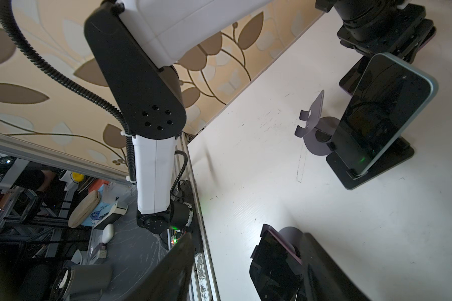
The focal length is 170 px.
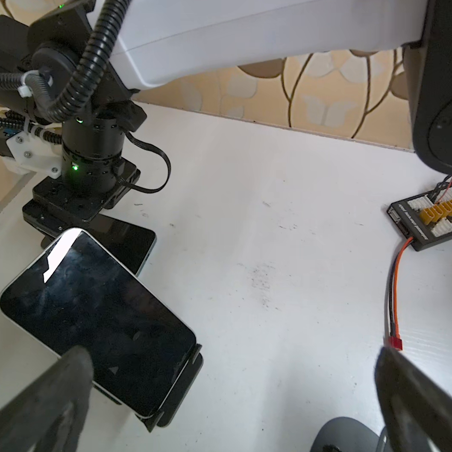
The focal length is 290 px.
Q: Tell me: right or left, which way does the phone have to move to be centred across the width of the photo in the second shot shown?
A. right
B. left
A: A. right
